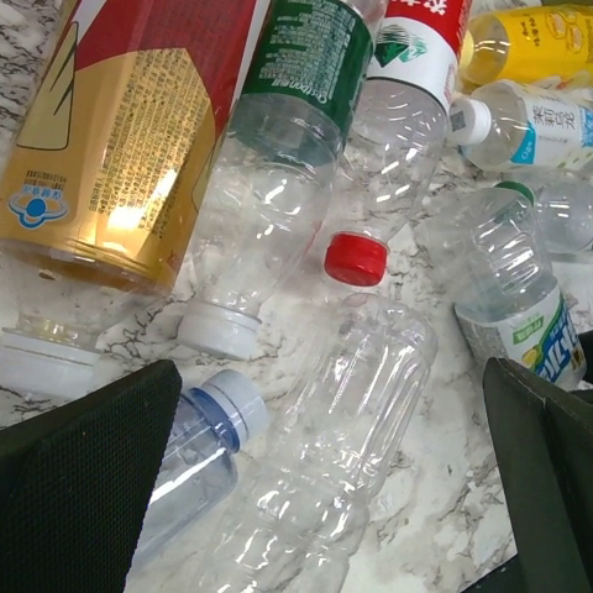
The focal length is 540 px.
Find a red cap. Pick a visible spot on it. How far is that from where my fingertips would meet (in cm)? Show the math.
Where the fingertips would meet: pixel (329, 370), depth: about 14.9 cm
Red cap: pixel (356, 253), depth: about 27.5 cm
Forward = object depth - fingertip depth = 27.5 - 14.9 = 12.6 cm
Right of the fingertips: about 0.8 cm
Down from the fingertips: about -4.4 cm
Distance = sqrt(forward^2 + right^2 + down^2) = sqrt(12.6^2 + 0.8^2 + (-4.4)^2) = 13.4 cm
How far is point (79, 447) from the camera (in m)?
0.096
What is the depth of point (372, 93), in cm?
28.1
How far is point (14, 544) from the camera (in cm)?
7.7
